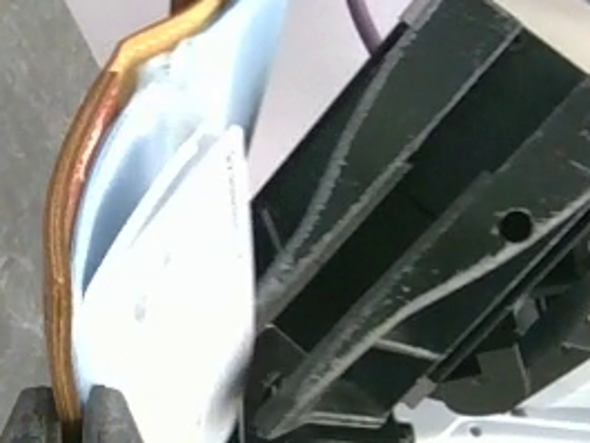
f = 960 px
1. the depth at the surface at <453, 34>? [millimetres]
Roughly 254 millimetres
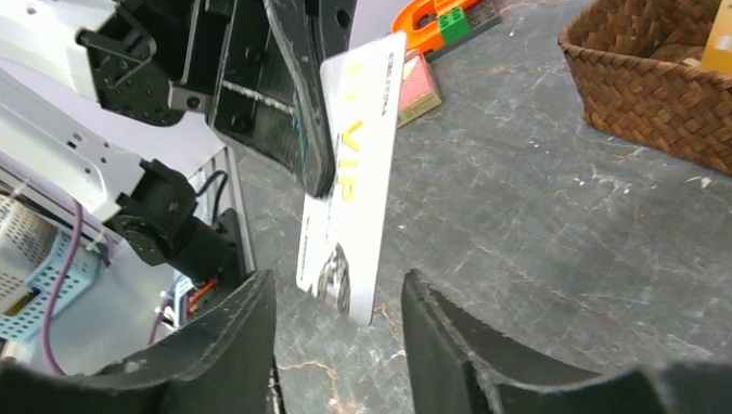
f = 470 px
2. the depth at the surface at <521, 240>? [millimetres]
Roughly 343 millimetres
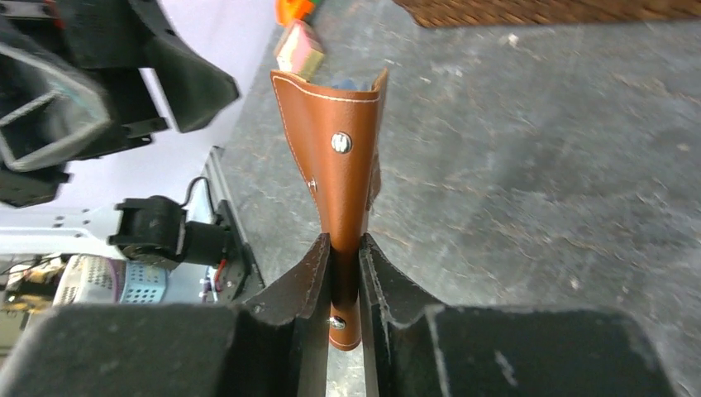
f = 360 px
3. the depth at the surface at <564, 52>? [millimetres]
Roughly 205 millimetres
